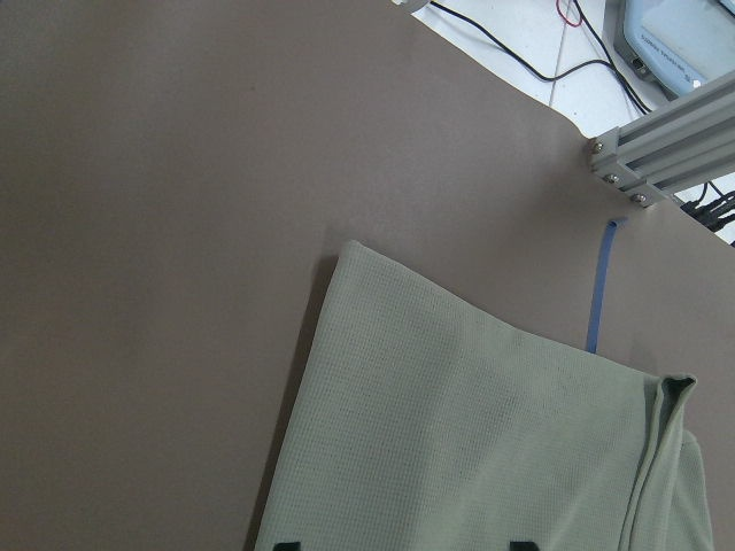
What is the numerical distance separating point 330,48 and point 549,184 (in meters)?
0.182

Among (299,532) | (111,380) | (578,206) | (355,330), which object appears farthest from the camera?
(578,206)

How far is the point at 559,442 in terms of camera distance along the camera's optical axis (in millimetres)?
342

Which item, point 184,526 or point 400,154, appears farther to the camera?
point 400,154

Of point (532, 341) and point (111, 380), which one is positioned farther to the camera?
point (532, 341)

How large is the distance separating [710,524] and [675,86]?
50.6 centimetres

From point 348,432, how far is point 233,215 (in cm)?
12.6

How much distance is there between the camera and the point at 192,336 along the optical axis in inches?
9.84

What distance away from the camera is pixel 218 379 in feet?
0.826

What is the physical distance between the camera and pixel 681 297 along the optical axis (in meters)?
0.438

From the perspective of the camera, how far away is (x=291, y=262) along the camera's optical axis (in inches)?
11.09

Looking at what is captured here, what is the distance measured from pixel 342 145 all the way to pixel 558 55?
0.405 m

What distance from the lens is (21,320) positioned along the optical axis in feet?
0.720

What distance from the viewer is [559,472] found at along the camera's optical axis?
337 millimetres

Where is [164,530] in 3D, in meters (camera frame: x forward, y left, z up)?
(0.228, 0.087, -0.108)

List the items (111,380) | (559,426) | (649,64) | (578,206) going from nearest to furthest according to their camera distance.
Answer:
1. (111,380)
2. (559,426)
3. (578,206)
4. (649,64)

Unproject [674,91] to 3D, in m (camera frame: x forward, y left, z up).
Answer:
(0.656, -0.378, 0.231)

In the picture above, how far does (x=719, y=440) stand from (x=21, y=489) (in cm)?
47.1

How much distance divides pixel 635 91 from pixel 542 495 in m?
0.537

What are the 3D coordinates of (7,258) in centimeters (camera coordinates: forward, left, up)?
(22.2, 15.0, 0.8)

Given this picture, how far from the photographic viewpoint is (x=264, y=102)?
294mm

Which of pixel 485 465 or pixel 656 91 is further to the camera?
pixel 656 91

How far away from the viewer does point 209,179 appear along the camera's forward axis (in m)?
0.270
